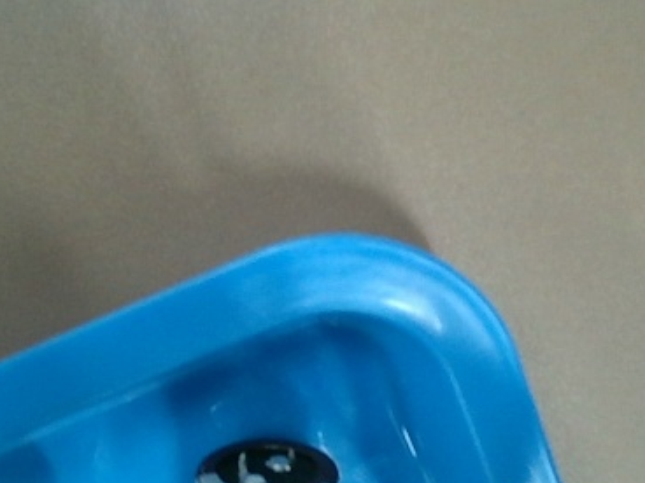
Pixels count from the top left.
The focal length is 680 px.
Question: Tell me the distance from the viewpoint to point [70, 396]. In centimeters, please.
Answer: Around 11.7 cm.

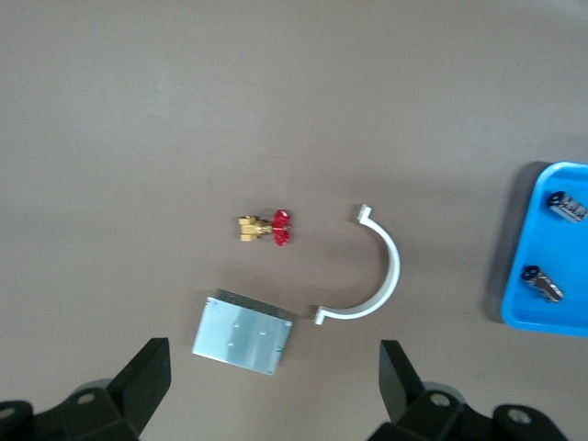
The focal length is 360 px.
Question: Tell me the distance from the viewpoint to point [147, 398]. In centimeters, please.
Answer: Around 12.9 cm.

